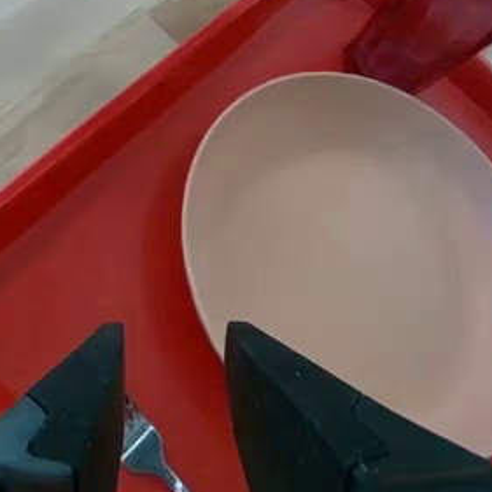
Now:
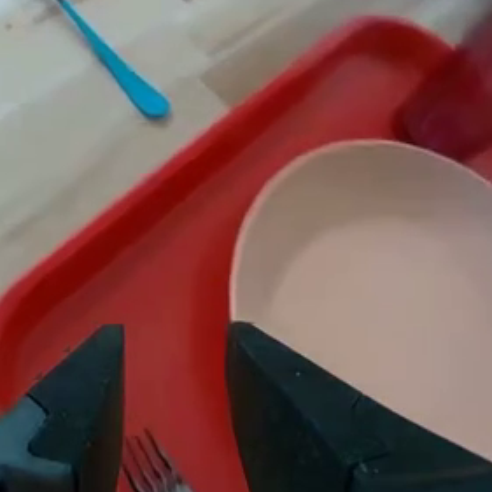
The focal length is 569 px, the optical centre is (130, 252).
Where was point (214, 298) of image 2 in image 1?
[165, 238]
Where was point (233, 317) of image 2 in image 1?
[186, 259]
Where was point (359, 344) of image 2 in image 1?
[311, 275]
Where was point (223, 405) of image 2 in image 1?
[177, 339]
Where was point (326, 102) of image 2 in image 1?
[277, 37]
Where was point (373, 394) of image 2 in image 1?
[324, 323]
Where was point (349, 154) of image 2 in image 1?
[298, 88]
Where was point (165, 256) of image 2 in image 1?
[116, 195]
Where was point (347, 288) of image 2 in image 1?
[298, 221]
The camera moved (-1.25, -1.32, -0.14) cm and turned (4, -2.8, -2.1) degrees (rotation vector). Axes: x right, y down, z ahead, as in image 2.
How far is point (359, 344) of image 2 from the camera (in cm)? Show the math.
Same point in image 1: (311, 275)
Lens distortion: small
With the camera's turn undone = (311, 275) rotated by (-4, 2.8, 2.1) degrees = (342, 323)
Shift in y = 323 − 344 = -21 px
Pixels from centre = 323 − 252 = 71 px
Depth = (focal length × move down − pixels from centre × move ahead) ÷ shift = (569 × (-1.32) − 71 × (-0.14)) ÷ (-21) = (-751.08 − (-9.94)) ÷ (-21) = -741.14 ÷ (-21) = 35.3 cm
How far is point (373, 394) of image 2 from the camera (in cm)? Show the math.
Same point in image 1: (324, 323)
Lens distortion: small
With the camera's turn undone = (324, 323) rotated by (-4, 2.8, 2.1) degrees = (355, 373)
Shift in y = 373 − 394 = -21 px
Pixels from centre = 373 − 252 = 121 px
Depth = (focal length × move down − pixels from centre × move ahead) ÷ shift = (569 × (-1.32) − 121 × (-0.14)) ÷ (-21) = (-751.08 − (-16.94)) ÷ (-21) = -734.14 ÷ (-21) = 35.0 cm
